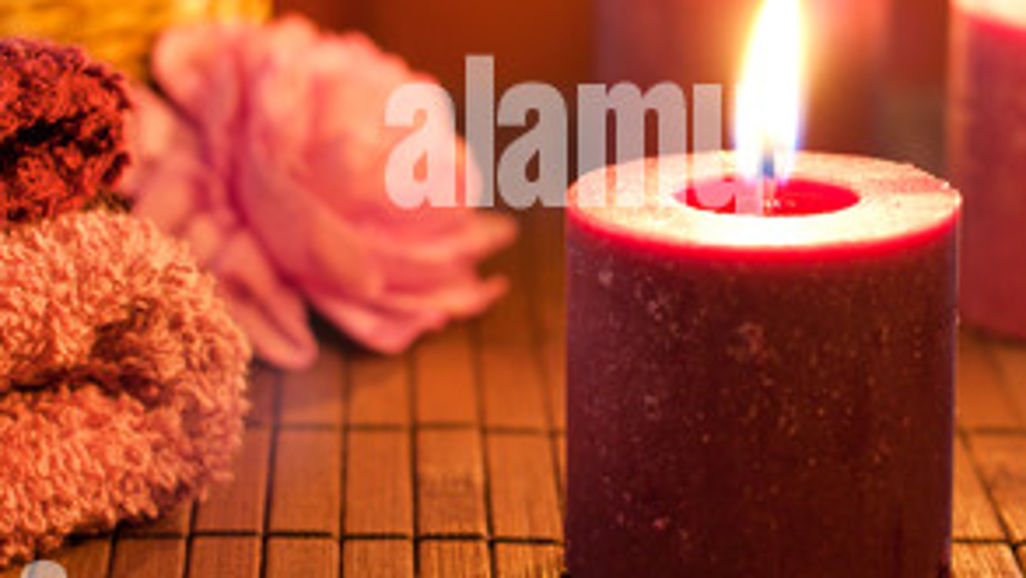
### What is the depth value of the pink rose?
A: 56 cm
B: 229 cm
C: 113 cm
A

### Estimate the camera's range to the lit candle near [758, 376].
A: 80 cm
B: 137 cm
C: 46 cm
C

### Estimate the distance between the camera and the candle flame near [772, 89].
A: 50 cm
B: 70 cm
A

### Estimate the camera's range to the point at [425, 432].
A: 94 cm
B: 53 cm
B

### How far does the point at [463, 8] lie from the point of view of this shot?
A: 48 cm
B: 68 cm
B

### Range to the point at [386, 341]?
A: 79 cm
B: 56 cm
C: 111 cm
B

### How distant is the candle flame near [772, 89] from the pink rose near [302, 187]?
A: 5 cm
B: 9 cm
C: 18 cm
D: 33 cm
B

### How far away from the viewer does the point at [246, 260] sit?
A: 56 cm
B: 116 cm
A

